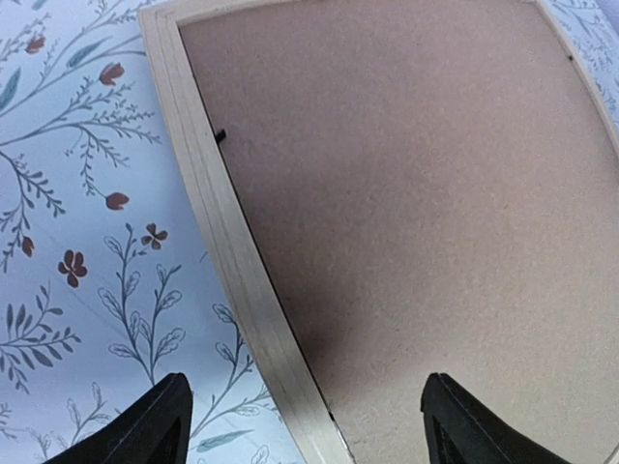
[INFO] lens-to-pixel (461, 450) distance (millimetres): 64
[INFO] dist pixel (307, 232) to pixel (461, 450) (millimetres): 96
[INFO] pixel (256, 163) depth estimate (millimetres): 132
